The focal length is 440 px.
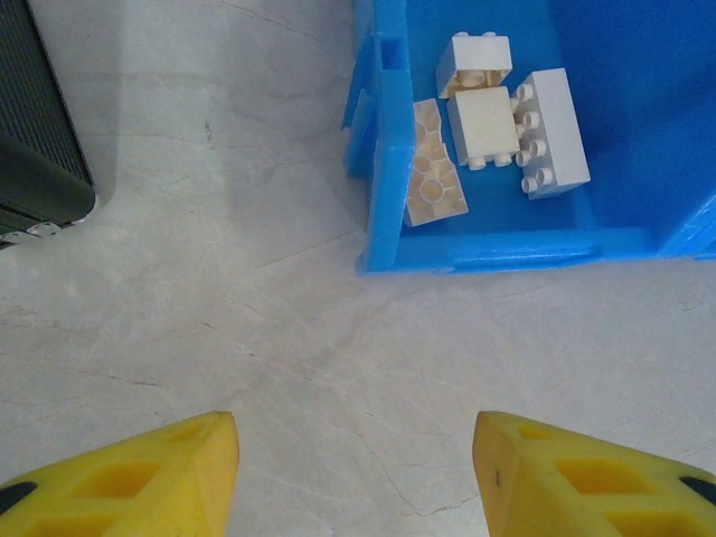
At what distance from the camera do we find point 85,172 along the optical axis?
21.4 cm

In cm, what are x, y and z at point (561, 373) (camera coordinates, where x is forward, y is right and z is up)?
(25.5, 12.2, -6.0)

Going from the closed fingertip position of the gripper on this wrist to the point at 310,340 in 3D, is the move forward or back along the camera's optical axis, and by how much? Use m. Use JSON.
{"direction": "forward", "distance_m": 0.147}

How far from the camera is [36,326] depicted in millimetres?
224

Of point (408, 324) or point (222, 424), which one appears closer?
point (222, 424)

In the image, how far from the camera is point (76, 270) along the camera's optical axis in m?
0.23

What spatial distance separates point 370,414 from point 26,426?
17.5 centimetres

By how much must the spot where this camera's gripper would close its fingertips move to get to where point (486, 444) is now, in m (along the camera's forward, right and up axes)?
(-0.006, 0.026, 0.001)

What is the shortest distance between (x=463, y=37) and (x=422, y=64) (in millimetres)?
35

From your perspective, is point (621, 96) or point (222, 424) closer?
point (222, 424)

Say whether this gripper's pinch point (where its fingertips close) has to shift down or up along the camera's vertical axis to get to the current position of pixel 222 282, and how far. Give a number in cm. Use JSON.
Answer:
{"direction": "up", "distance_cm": 2.8}

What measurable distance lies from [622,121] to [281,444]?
25.6 cm

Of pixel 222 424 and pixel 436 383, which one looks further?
pixel 436 383

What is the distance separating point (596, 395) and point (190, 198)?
0.26m

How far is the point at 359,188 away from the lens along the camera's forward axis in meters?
0.25

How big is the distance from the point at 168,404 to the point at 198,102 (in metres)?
0.17

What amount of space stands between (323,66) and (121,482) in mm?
244

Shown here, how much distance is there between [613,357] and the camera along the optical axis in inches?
10.24

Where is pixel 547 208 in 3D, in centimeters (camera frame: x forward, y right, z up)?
(26.1, 11.7, 3.7)

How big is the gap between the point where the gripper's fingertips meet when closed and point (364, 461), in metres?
0.16

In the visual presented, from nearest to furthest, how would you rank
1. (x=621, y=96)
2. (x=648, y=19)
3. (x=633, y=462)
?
1. (x=633, y=462)
2. (x=648, y=19)
3. (x=621, y=96)

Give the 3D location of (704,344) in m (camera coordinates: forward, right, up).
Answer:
(0.268, 0.218, -0.046)

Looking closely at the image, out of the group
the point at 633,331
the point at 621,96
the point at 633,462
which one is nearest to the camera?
the point at 633,462

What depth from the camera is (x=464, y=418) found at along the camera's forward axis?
0.24 m

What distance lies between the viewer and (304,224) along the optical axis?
247 millimetres

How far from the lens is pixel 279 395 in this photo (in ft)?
0.77

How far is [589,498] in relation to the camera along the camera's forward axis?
0.192 feet
